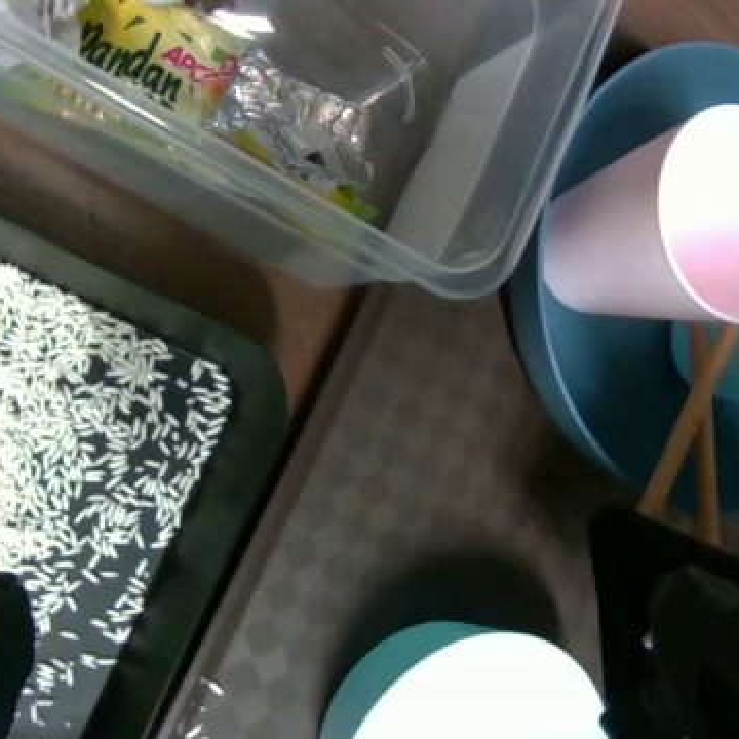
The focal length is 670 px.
Prompt: Is the black tray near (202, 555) still farther away than 70 millimetres along the line the tool tip is pointing?
[a] Yes
[b] No
Response: [a]

Prompt: Compared with the jaws, is the black tray on the left or the right?
[a] right
[b] left
Response: [b]

